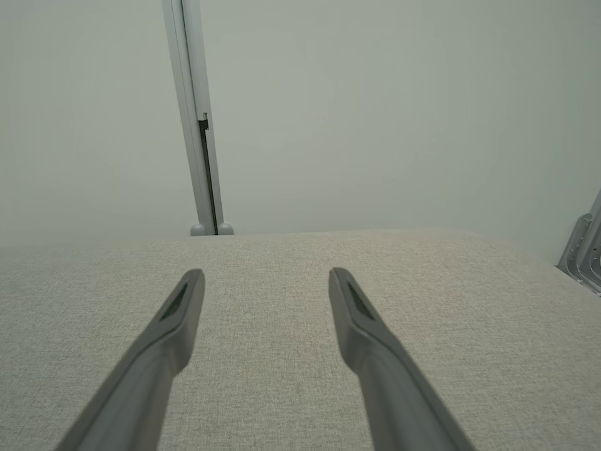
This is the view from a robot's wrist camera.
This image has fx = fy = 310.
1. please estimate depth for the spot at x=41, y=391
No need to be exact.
~19 cm
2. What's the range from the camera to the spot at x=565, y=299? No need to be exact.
~33 cm
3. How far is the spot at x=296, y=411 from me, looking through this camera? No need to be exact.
~19 cm
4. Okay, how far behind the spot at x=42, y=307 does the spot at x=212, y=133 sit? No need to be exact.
~42 cm
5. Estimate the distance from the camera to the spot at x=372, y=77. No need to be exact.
~68 cm
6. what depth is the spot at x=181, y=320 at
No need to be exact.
~8 cm
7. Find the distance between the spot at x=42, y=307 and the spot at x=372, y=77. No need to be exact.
~69 cm
